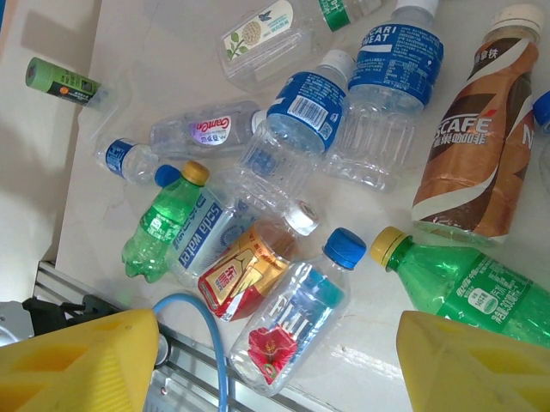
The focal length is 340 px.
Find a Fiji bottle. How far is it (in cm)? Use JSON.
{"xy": [306, 304], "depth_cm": 26.7}
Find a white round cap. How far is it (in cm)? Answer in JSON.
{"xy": [301, 216], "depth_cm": 29.2}
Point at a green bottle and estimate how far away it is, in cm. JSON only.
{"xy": [143, 252], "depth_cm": 40.3}
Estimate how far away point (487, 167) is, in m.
0.203
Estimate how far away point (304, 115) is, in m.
0.274
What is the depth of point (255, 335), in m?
0.291
